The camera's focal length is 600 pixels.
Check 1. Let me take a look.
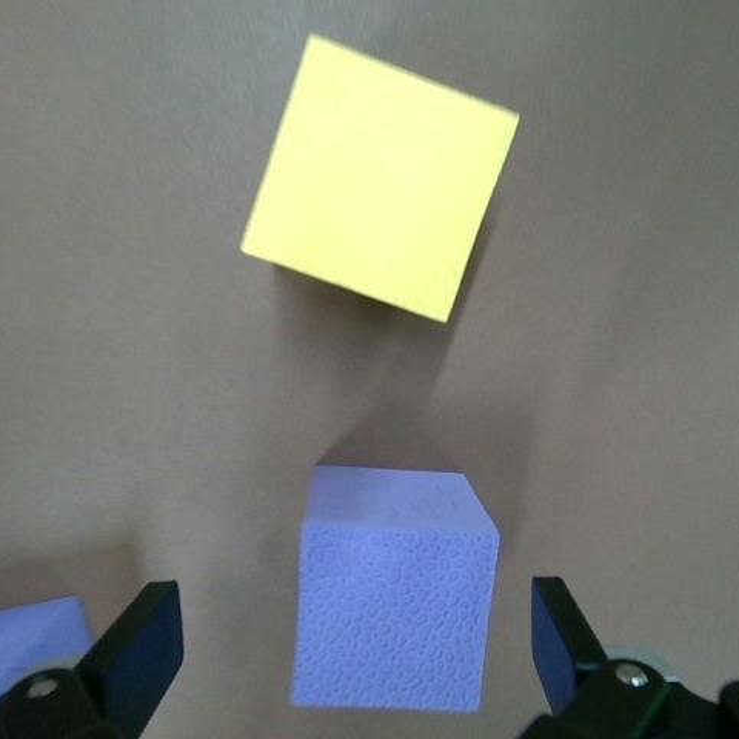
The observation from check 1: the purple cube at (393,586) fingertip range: 0.013 m
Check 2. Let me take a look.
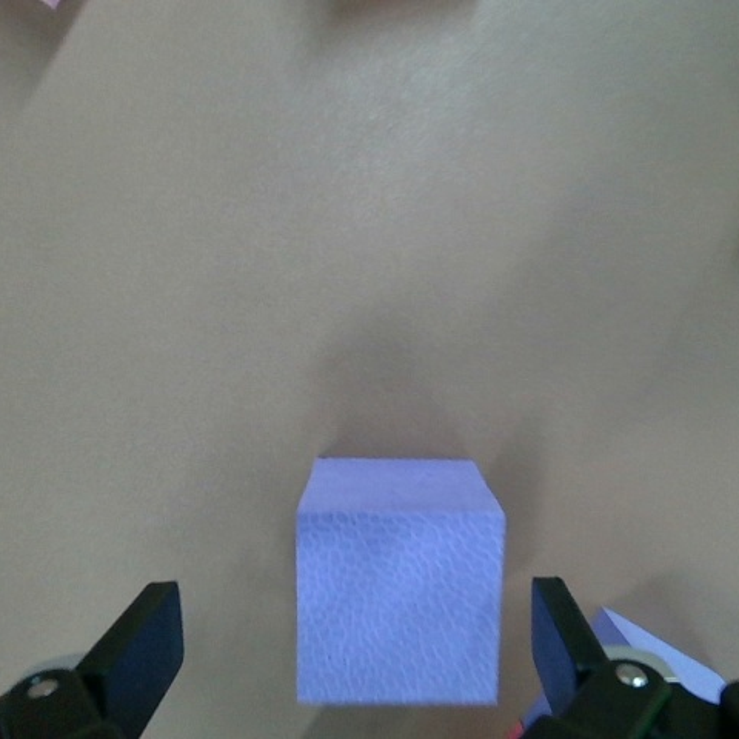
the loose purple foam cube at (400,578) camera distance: 0.165 m
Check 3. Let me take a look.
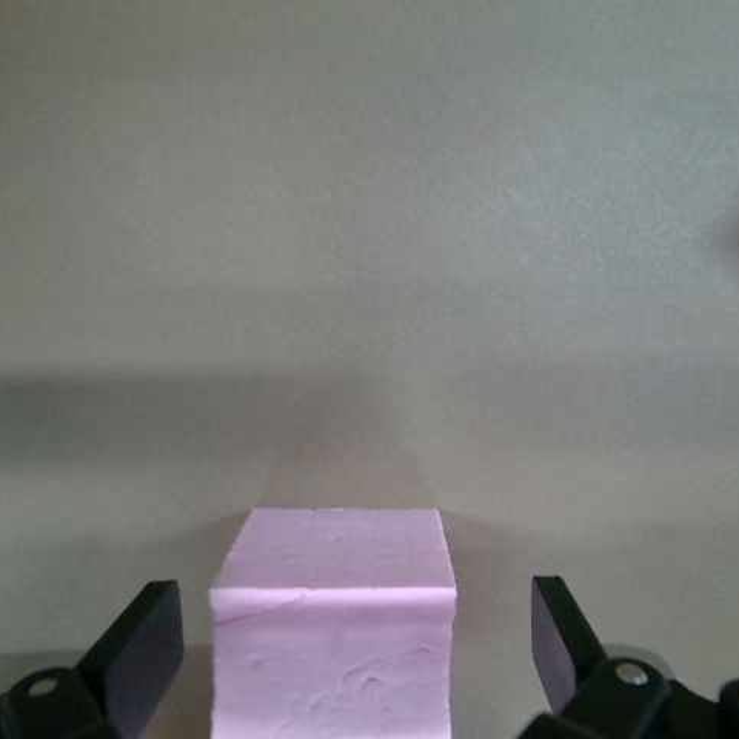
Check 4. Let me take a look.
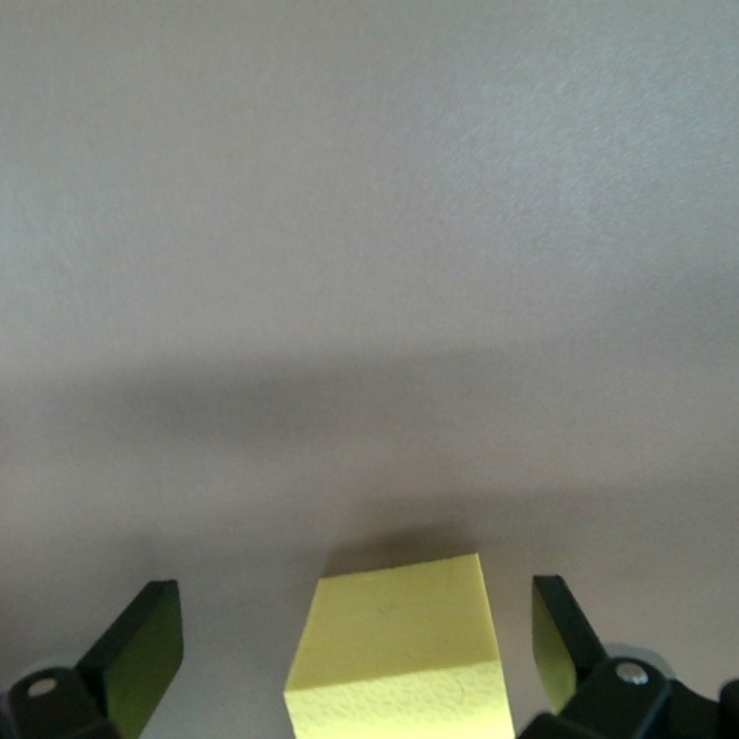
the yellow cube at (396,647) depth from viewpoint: 0.175 m
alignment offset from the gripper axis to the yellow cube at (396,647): 0.011 m to the right, 0.023 m down
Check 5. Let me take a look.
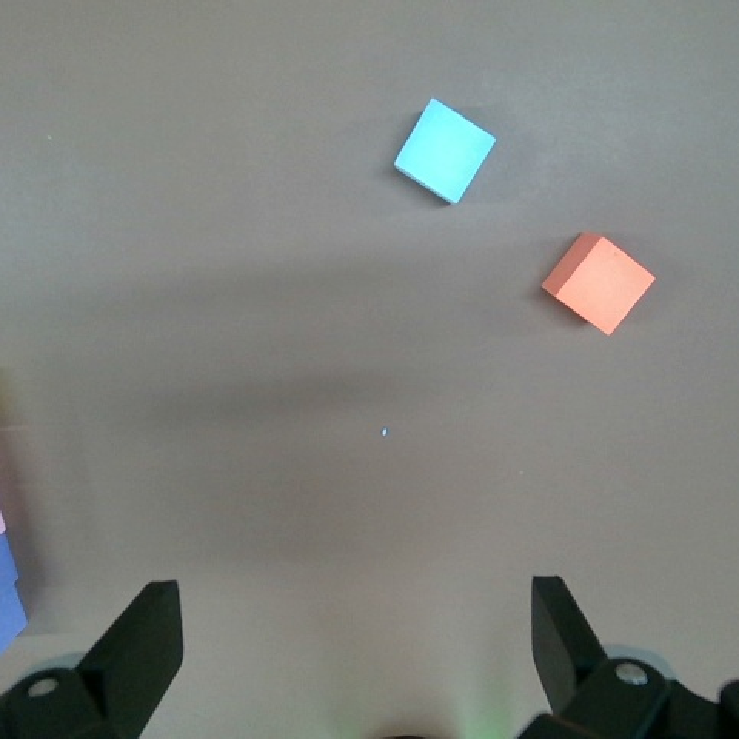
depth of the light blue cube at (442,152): 0.473 m
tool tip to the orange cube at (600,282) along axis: 0.345 m
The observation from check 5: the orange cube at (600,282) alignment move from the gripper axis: 0.184 m to the right, 0.095 m up
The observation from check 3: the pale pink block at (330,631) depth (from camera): 0.141 m
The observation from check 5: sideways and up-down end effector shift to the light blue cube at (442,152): 0.051 m to the right, 0.198 m up
